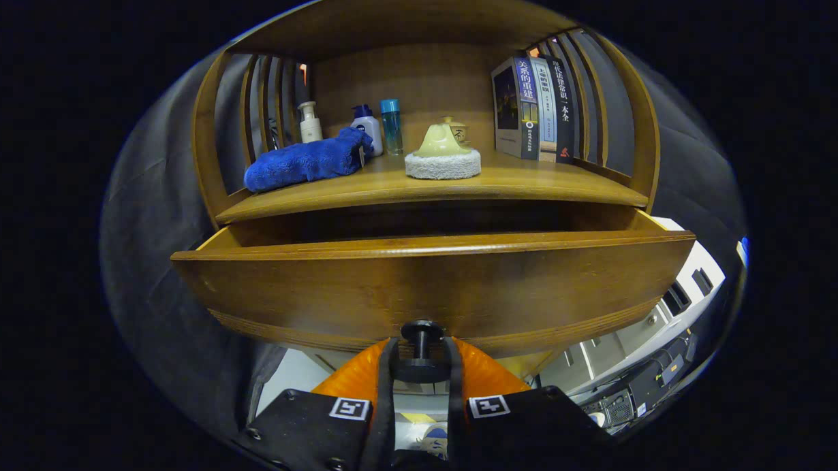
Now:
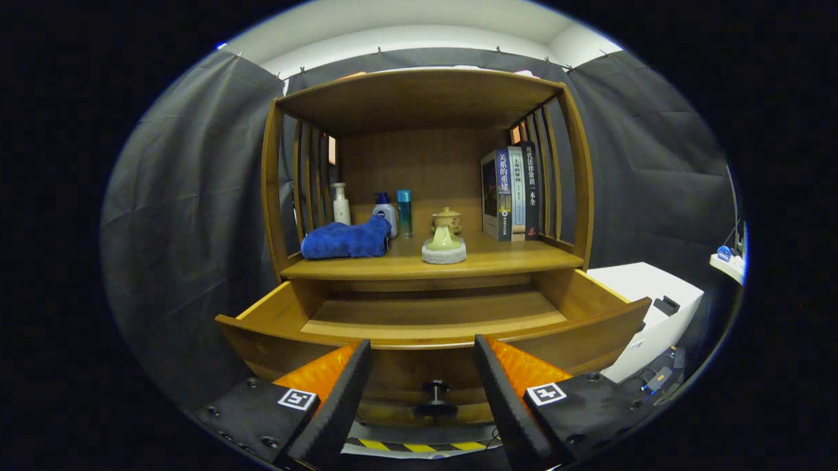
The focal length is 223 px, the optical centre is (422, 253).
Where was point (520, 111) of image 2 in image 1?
[538, 31]
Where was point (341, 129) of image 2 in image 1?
[312, 53]
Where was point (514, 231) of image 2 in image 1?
[542, 148]
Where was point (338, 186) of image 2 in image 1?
[306, 105]
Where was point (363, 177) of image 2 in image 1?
[340, 96]
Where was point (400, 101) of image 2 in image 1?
[382, 11]
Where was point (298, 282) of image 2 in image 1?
[239, 225]
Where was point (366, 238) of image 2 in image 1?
[325, 150]
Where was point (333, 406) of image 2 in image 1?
on the gripper
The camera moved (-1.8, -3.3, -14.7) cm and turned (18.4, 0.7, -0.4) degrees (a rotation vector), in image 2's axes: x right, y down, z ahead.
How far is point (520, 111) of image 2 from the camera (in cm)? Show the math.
Same point in image 1: (538, 31)
Lens distortion: too large to triangulate
Estimated depth ≈ 41.7 cm
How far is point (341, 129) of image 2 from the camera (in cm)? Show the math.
Same point in image 1: (312, 53)
Lens distortion: too large to triangulate
Estimated depth ≈ 52.3 cm
